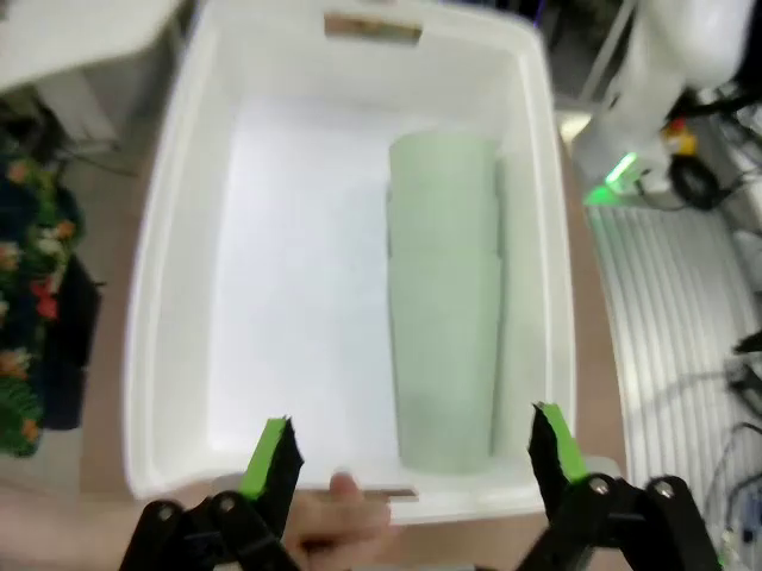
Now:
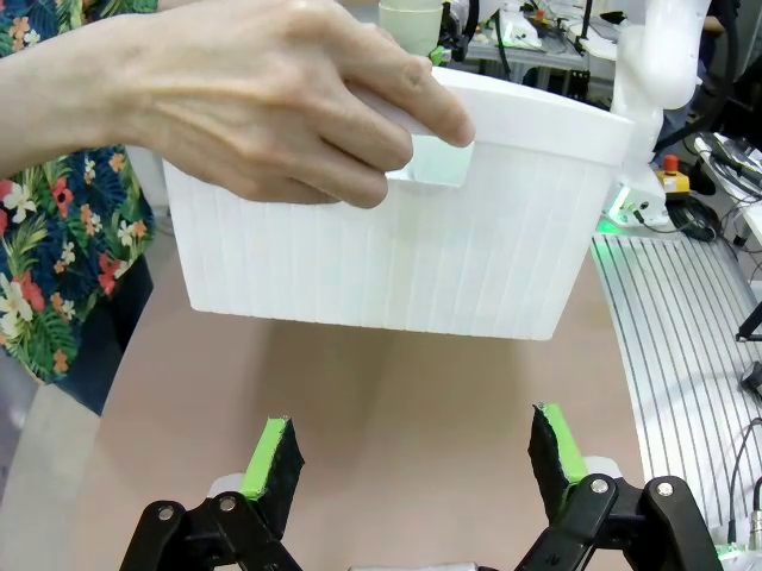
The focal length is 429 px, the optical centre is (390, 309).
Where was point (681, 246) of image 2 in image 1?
[679, 220]
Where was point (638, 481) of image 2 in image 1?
hidden
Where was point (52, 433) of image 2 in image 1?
hidden
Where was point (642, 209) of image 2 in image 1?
[643, 176]
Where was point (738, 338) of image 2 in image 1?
[734, 351]
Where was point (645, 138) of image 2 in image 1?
[660, 105]
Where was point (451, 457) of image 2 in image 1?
[442, 529]
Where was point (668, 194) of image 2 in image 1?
[672, 156]
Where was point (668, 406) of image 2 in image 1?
[654, 412]
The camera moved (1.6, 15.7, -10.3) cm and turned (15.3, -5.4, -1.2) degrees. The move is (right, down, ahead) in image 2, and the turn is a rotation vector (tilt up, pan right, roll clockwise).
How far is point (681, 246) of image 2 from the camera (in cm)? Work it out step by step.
In image 1: (679, 220)
Lens distortion: too large to triangulate
Depth by eye ≈ 79.1 cm
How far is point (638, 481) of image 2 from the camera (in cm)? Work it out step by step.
In image 1: hidden, so can't triangulate
Depth by eye ≈ 37.5 cm
